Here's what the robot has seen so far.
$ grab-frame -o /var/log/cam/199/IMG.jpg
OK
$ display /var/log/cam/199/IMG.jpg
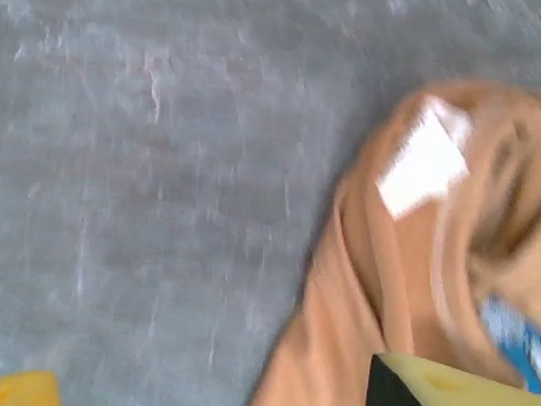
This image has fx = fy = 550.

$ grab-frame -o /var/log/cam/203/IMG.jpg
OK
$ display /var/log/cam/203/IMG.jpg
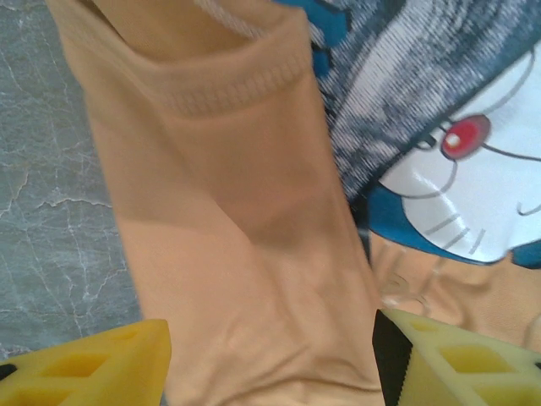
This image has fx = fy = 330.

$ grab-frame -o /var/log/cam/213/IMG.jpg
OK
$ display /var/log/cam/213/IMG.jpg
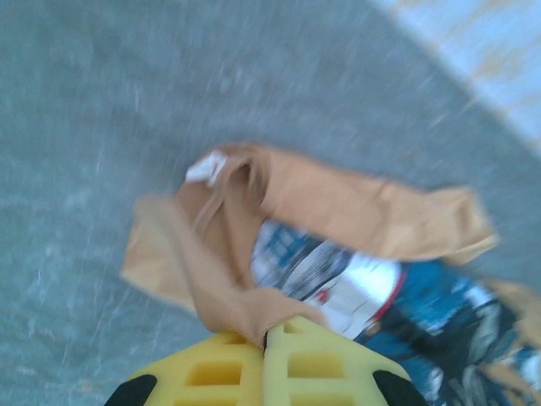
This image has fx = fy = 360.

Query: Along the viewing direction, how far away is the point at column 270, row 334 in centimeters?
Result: 7.5 cm
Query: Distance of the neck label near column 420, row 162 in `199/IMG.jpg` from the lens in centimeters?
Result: 16.6 cm
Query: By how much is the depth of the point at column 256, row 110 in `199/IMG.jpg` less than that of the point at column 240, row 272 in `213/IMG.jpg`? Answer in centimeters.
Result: 13.9 cm
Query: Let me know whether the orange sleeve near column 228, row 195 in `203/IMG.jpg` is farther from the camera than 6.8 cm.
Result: yes
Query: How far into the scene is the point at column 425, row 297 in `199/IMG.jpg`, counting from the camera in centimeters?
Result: 18.5 cm
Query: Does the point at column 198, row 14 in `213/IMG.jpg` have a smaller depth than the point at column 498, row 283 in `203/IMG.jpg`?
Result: no
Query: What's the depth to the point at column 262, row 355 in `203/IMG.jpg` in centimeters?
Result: 14.6 cm
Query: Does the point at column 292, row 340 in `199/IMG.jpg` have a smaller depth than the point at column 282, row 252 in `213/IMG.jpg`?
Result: yes
